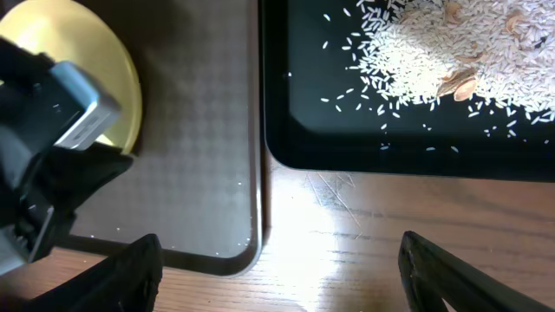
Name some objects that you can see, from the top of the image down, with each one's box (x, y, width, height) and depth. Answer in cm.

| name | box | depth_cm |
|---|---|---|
| black tray | [260, 0, 295, 181] | 23.8 |
| yellow plate | [0, 0, 142, 153] | 27.9 |

